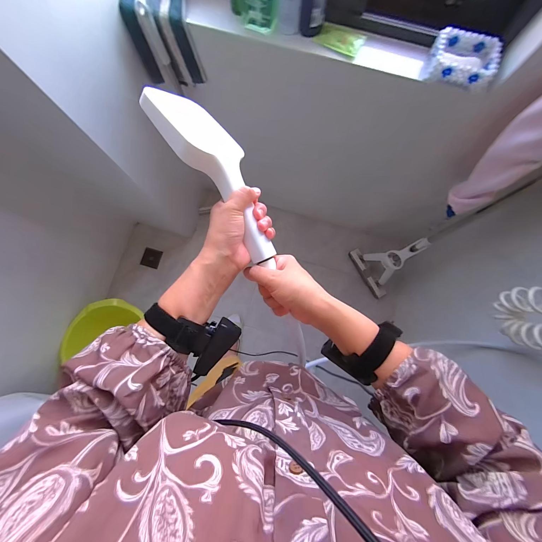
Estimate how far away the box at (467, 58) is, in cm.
54.4
